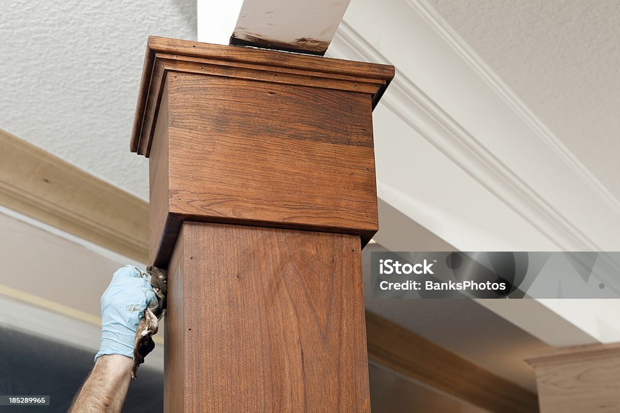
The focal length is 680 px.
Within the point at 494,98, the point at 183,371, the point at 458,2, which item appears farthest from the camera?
the point at 494,98

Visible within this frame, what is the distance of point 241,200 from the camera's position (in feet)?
2.79

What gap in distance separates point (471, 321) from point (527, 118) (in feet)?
4.98

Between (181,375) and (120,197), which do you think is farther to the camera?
(120,197)

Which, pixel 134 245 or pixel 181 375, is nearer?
pixel 181 375

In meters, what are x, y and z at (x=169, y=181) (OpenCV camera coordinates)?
(-0.17, -0.03, 0.83)

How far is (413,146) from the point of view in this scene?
1.67 metres

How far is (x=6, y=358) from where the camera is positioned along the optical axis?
6.13 ft

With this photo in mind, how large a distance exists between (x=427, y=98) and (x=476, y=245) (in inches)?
18.2

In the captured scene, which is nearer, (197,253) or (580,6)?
(197,253)

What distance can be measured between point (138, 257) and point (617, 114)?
1.56 m

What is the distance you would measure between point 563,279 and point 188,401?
1800 millimetres

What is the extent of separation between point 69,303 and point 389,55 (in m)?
1.21

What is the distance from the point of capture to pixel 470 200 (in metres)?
1.87

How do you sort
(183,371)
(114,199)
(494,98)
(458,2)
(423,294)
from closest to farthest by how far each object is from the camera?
1. (183,371)
2. (458,2)
3. (494,98)
4. (114,199)
5. (423,294)

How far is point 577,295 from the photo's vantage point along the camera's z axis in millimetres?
2373

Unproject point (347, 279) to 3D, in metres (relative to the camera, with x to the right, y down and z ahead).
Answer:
(0.05, 0.09, 0.87)

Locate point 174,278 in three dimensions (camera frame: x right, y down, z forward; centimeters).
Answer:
(-18, 10, 90)

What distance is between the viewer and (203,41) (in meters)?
1.15

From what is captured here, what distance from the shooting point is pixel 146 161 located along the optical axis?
206 centimetres

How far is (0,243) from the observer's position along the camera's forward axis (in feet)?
6.35

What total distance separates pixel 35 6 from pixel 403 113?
0.88 metres

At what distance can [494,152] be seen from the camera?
1.91m
